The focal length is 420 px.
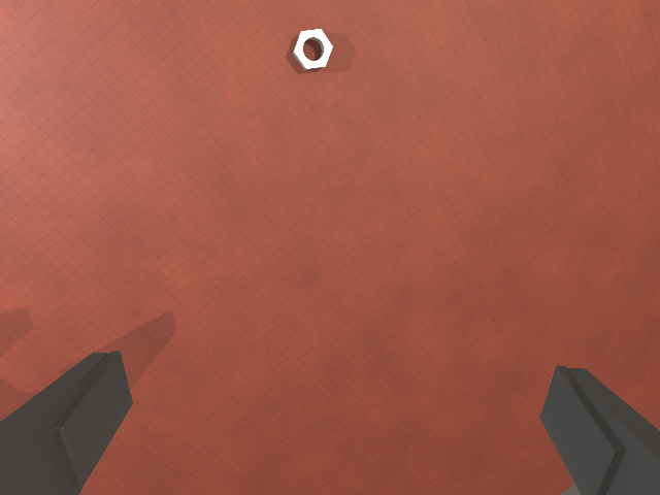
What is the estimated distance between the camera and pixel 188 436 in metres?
0.43

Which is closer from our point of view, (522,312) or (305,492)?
(522,312)

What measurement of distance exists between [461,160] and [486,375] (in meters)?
0.25

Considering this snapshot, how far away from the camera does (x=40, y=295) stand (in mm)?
354

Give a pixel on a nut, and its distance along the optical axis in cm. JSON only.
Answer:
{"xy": [324, 46], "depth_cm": 31.2}

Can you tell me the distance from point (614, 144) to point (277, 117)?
31.8 centimetres

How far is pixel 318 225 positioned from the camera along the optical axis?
374mm

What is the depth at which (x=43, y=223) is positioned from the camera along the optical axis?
0.34m

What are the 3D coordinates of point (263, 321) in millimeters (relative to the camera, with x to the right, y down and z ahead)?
(-64, 71, 397)

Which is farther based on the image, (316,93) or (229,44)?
(316,93)

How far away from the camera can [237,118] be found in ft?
1.09

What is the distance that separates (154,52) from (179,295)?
199mm

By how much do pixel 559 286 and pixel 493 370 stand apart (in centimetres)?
11.7

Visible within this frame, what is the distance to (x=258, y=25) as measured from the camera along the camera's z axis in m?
0.31

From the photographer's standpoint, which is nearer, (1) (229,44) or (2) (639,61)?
(1) (229,44)

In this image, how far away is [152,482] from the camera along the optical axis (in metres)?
0.44

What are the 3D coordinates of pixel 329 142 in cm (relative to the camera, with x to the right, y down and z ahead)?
(0.0, -8.8, 35.1)

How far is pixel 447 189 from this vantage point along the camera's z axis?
0.38m
